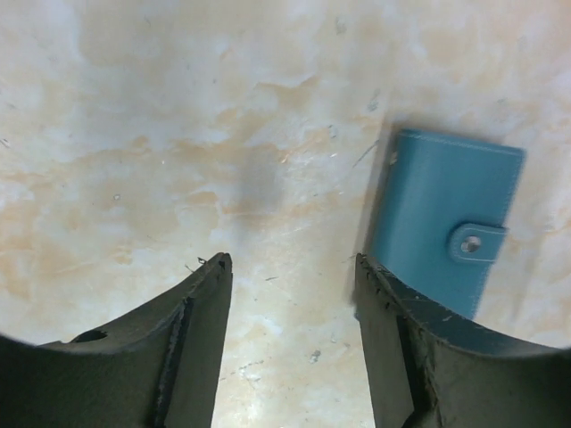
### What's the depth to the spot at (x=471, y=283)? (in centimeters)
roughly 21.1 cm

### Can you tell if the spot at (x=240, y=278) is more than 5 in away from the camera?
yes

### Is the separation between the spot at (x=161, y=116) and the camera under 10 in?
yes

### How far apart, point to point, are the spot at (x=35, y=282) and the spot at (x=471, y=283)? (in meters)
roughly 0.216 m

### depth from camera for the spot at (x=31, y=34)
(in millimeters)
roughly 141 mm

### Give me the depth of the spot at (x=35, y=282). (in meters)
roughly 0.168 m

